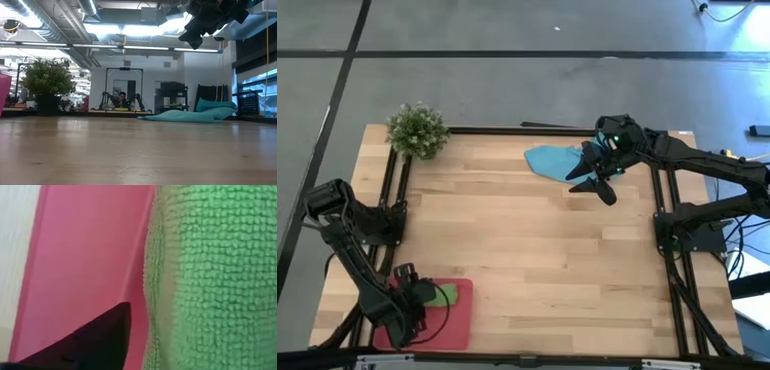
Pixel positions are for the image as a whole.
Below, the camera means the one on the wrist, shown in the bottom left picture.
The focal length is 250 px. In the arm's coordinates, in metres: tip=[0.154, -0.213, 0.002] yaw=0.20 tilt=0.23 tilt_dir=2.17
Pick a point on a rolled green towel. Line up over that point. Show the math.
Rolled green towel: pixel (237, 262)
Going straight down, the gripper lands at: (193, 315)
Gap right in the picture ≈ 0.011 m
Gap up in the picture ≈ 0.028 m
Picture right, in the arm's axes = (cos(yaw), sin(yaw)) = (cos(0.20), sin(0.20)) = (0.980, 0.199)
Picture up, in the arm's axes = (-sin(yaw), cos(yaw)) = (-0.199, 0.980)
Move = gap right × picture right + gap up × picture up = 0.011 × (0.980, 0.199) + 0.028 × (-0.199, 0.980) = (0.005, 0.030) m
New position = tip + move = (0.154, -0.213) + (0.005, 0.030) = (0.159, -0.183) m
Distance to move = √(0.005² + 0.030²) = 0.030 m
Lined up before moving (within 0.02 m)? 0.030 ≥ 0.02, so no
